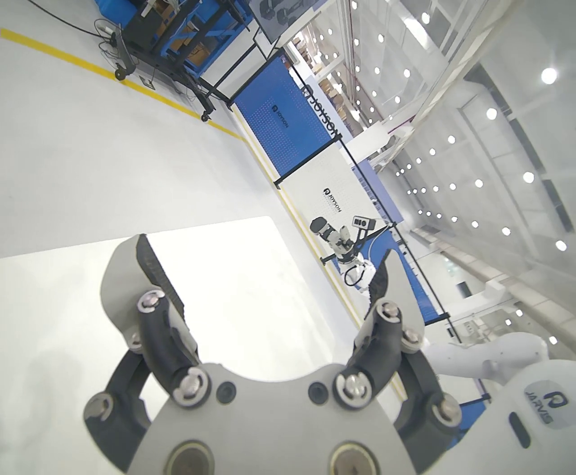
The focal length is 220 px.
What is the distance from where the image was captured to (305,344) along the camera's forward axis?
67.5 cm

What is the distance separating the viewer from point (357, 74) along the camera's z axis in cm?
563.4

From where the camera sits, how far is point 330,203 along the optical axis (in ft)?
10.337

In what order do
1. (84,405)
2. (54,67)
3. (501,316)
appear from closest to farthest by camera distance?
(84,405) → (54,67) → (501,316)

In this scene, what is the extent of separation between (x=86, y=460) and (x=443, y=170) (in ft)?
23.506

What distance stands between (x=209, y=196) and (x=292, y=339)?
1424mm

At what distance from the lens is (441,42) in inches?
136.59

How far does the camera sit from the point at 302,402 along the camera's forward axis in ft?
0.180

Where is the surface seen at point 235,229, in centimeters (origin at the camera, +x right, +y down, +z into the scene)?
(-11.8, -3.7, 64.3)

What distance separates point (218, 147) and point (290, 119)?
1.405 meters

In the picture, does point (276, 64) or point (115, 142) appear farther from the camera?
point (276, 64)

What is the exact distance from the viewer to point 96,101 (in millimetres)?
1228

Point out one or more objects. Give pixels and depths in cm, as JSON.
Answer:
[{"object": "flat white counter", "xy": [68, 314], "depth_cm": 23.3}]

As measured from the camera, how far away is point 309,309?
819 mm

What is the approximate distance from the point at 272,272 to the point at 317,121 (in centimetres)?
303.5

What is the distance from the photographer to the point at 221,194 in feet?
6.349

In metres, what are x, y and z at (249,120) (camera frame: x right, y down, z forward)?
(-0.425, -1.967, 3.456)

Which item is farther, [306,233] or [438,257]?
[438,257]
